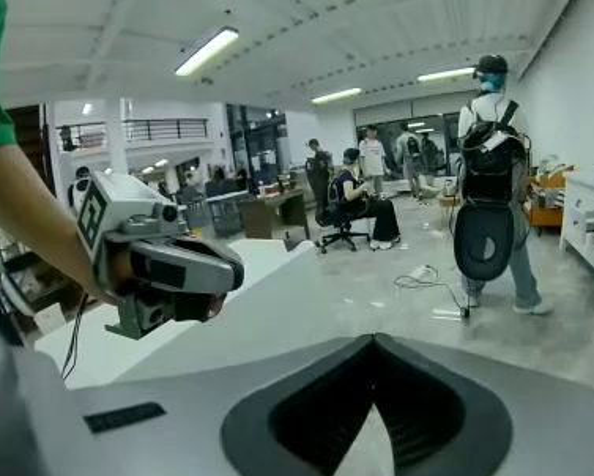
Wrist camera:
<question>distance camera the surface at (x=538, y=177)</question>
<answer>I'd estimate 2.22m.</answer>
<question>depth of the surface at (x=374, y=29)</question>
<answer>Close to 2.44m.</answer>
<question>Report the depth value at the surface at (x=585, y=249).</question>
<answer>Maybe 0.92m.</answer>
